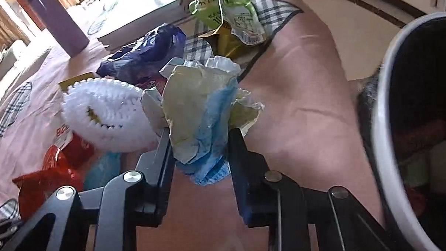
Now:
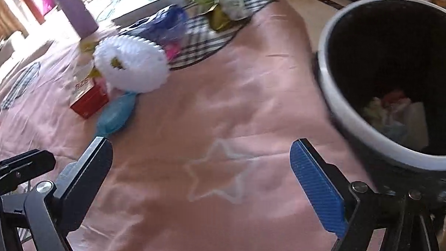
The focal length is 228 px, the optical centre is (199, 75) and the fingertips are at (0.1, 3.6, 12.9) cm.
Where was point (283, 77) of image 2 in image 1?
[326, 151]
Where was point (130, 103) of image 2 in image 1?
[114, 168]
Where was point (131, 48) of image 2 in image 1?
[110, 95]
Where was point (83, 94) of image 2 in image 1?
[63, 145]
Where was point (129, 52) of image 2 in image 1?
[107, 100]
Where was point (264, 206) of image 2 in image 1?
out of view
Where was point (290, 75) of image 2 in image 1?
[337, 150]
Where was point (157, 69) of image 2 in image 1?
[143, 127]
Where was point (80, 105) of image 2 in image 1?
[62, 157]
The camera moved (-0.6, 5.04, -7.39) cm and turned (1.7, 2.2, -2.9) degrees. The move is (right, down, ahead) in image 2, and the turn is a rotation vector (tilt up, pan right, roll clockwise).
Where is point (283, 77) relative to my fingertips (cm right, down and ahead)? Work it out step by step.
Match in image 1: (326, 151)
Lens distortion: too large to triangulate
Estimated depth ≈ 19.0 cm
Right of the camera ≈ 7.4 cm
Down from the camera ≈ 0.2 cm
From the fingertips = (right, down, depth) − fingertips = (7.4, 0.2, 19.0) − (0.1, 3.6, 12.9) = (7.3, -3.4, 6.1) cm
If I closed now, would that point be between the fingertips? no
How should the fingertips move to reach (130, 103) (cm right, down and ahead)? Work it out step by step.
Match in image 1: (114, 168)
Lens distortion: too large to triangulate
Estimated depth ≈ 24.6 cm
Right of the camera ≈ -7.7 cm
Down from the camera ≈ 3.2 cm
From the fingertips = (right, down, depth) − fingertips = (-7.7, 3.2, 24.6) − (0.1, 3.6, 12.9) = (-7.8, -0.4, 11.7) cm
If I closed now, would that point be between the fingertips? no
